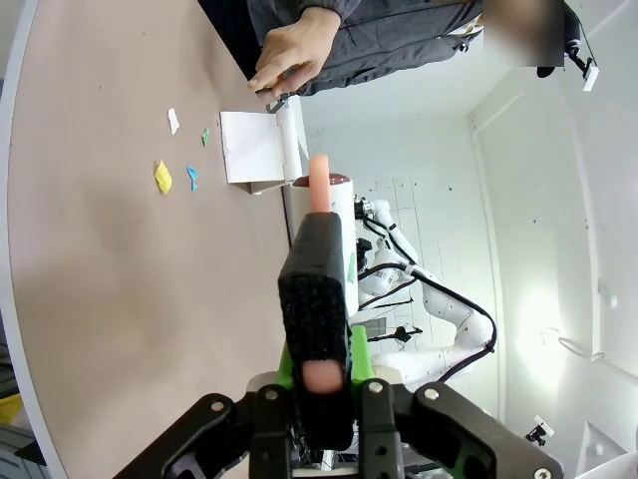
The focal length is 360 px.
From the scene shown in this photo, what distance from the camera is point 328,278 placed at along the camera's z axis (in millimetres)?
96

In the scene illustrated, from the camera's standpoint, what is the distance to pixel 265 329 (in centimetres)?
55.6

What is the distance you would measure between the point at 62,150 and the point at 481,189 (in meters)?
4.320

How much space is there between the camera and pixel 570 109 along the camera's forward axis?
198.1 cm

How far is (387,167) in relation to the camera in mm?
4025

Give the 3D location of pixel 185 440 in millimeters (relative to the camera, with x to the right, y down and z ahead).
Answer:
(-37, 48, 81)

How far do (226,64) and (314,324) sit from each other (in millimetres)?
551

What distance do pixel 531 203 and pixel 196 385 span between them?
3279mm

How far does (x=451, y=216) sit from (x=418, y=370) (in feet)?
10.606

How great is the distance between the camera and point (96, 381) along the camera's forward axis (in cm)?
16.7

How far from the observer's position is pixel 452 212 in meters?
3.971

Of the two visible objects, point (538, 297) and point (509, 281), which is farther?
point (509, 281)

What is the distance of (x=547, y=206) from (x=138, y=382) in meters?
3.128

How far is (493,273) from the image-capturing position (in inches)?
154.06

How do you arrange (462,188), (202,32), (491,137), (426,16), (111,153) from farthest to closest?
(462,188), (491,137), (426,16), (202,32), (111,153)

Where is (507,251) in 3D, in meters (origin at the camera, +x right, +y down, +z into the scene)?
(1.955, -0.067, 3.534)

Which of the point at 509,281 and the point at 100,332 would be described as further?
the point at 509,281

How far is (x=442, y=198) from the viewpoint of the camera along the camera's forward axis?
398.0 cm

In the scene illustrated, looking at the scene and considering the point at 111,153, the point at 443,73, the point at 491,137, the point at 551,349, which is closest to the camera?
the point at 111,153

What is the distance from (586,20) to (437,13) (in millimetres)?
1867

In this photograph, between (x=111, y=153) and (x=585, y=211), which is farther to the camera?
(x=585, y=211)

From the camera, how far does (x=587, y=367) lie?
2.154 m

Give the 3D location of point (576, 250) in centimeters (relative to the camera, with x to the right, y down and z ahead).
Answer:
(187.7, -5.4, 224.6)
